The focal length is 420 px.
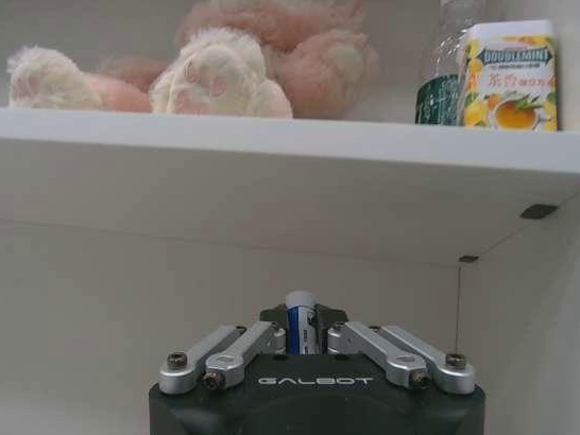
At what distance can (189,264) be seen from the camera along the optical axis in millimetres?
427

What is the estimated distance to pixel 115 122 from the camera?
0.203m

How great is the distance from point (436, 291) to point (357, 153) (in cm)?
24.9

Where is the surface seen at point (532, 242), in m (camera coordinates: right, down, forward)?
(0.132, 0.014, 0.228)

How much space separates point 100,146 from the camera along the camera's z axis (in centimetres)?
20.6

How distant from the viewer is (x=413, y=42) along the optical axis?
45.7 centimetres

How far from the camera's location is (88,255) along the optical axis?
448 millimetres

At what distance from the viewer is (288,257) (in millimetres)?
413

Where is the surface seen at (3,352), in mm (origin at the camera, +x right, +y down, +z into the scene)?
(-307, 145, 434)

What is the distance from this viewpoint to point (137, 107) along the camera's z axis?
12.03 inches

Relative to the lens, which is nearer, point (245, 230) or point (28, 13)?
point (245, 230)

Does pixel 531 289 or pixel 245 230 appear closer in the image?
pixel 531 289

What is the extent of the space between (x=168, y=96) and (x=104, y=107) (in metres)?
0.075

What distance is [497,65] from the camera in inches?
8.53

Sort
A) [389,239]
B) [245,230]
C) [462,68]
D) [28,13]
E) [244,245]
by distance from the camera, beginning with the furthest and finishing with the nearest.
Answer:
[28,13]
[244,245]
[245,230]
[389,239]
[462,68]

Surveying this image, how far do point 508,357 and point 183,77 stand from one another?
0.804ft

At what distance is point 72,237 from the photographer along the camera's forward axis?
456 mm

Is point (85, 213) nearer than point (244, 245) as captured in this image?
Yes

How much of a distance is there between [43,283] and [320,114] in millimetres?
352

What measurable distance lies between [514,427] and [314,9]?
0.351m

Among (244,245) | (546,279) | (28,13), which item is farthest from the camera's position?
(28,13)

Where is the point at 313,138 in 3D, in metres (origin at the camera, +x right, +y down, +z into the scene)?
(0.011, -0.035, 0.185)
